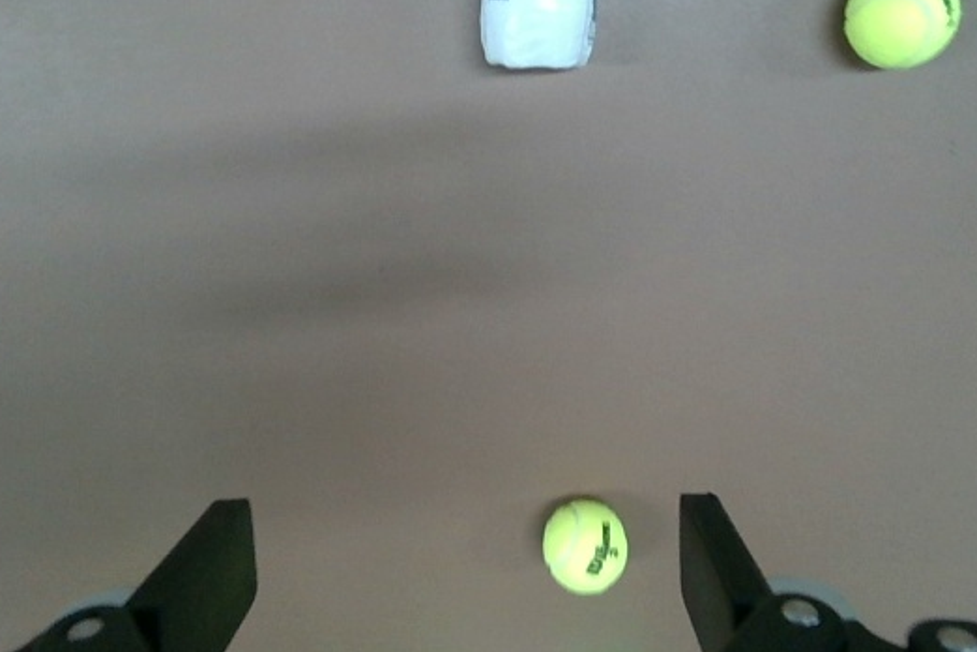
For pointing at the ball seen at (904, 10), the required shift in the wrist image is up.
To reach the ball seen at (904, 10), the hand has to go right.
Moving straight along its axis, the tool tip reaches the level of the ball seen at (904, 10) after 299mm.
